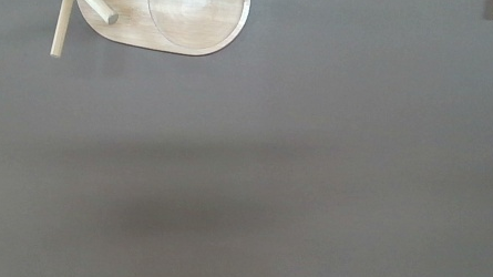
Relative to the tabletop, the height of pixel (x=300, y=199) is 0 millimeters.
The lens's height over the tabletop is 567 millimeters.
